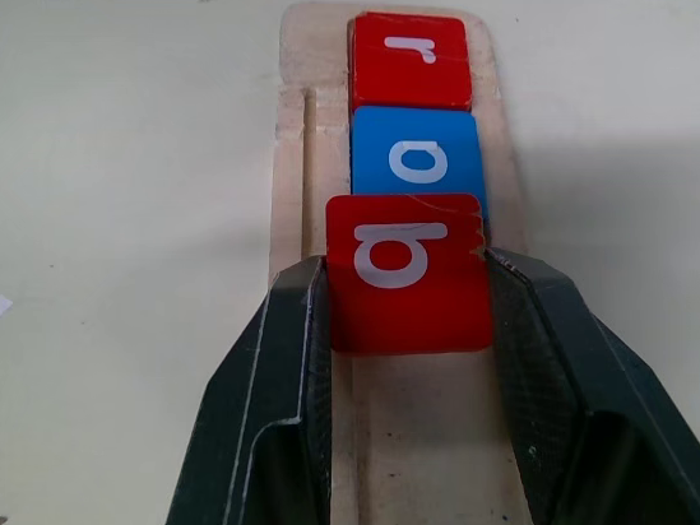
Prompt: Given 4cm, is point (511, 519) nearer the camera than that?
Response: no

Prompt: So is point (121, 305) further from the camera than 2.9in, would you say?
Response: yes

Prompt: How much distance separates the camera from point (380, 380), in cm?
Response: 10.5cm

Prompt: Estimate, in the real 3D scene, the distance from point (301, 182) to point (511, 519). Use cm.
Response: 8.5cm

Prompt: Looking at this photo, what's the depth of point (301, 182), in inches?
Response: 4.9in

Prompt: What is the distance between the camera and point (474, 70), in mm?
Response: 141mm

